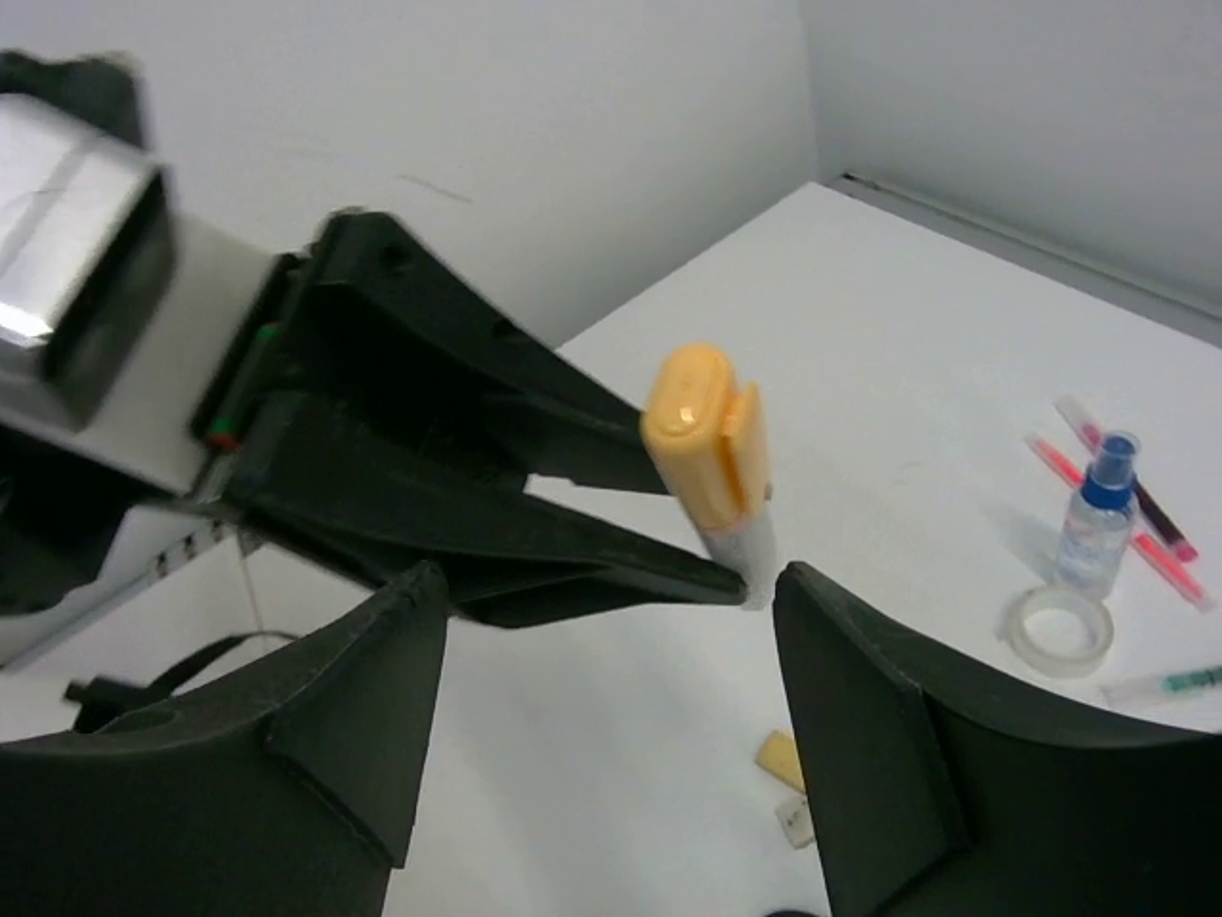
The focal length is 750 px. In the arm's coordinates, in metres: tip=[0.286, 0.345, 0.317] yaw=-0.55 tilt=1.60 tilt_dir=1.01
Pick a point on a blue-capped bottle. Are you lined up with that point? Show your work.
Blue-capped bottle: pixel (1100, 516)
Going straight down, the gripper lands: below the picture
Gap right in the picture ~ 0.188 m
Gap up in the picture ~ 0.155 m
Picture right, in the arm's axes = (cos(yaw), sin(yaw)) = (cos(-0.55), sin(-0.55)) = (0.853, -0.523)
Picture up, in the arm's axes = (-sin(yaw), cos(yaw)) = (0.523, 0.853)
Move = gap right * picture right + gap up * picture up = 0.188 * (0.853, -0.523) + 0.155 * (0.523, 0.853) = (0.241, 0.034) m
Target = tip + move = (0.286, 0.345) + (0.241, 0.034) = (0.527, 0.379) m
Length of the move = sqrt(0.241**2 + 0.034**2) = 0.243 m
Lined up (within 0.02 m)? 0.243 >= 0.02, so no
